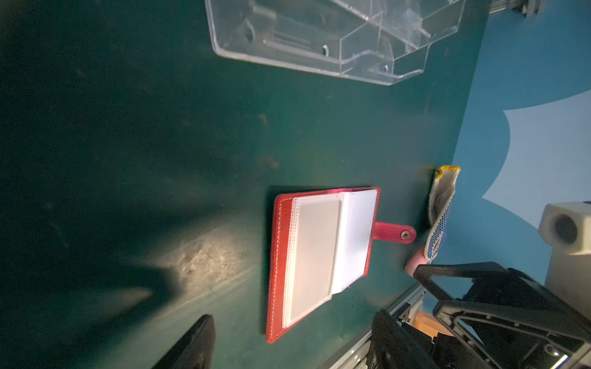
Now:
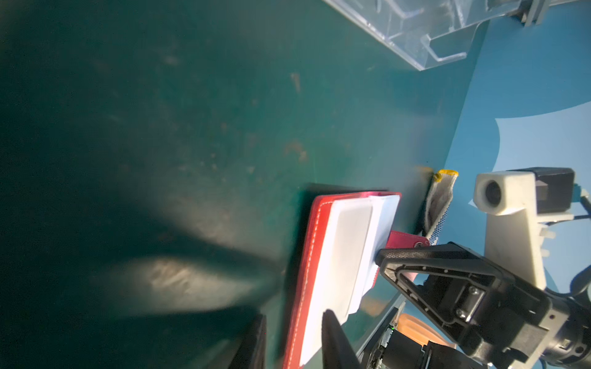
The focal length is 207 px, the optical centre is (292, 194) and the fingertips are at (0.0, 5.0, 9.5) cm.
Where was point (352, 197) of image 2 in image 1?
[318, 194]
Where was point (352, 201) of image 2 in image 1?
[316, 197]
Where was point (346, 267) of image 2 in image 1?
[318, 254]
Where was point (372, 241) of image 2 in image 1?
[347, 231]
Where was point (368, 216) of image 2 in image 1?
[337, 209]
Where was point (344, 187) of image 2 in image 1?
[320, 186]
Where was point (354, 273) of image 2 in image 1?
[329, 260]
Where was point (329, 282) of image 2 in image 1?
[302, 267]
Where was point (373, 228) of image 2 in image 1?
[346, 219]
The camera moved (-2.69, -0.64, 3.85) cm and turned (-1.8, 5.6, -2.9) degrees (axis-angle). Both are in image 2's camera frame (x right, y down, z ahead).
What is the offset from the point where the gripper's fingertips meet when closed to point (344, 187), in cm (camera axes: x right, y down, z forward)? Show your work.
Match in image 1: (320, 186)
Lens distortion: small
Corrected for the turn = (320, 186) rotated by (1.8, -5.6, 2.9) degrees = (300, 180)
Parallax in x = 300 − 344 = -44 px
Pixels from centre = 300 − 292 = 8 px
Depth = (focal length × move right − pixels from centre × move ahead) ÷ parallax = (207 × (-2.69) − 8 × 3.85) ÷ (-44) = (-556.83 − 30.8) ÷ (-44) = -587.63 ÷ (-44) = 13.4 cm
Right of the camera = (x − centre x) × depth ÷ focal length = (344 − 292) × 13.4 ÷ 207 = 3.4 cm
Down from the camera = (y − centre y) × depth ÷ focal length = (187 − 194) × 13.4 ÷ 207 = -0.5 cm
Offset = (right, down, depth) − fingertips = (3.4, -0.5, 13.4) − (0.0, 5.0, 9.5) = (3.4, -5.5, 3.9) cm
Between the fingers? no
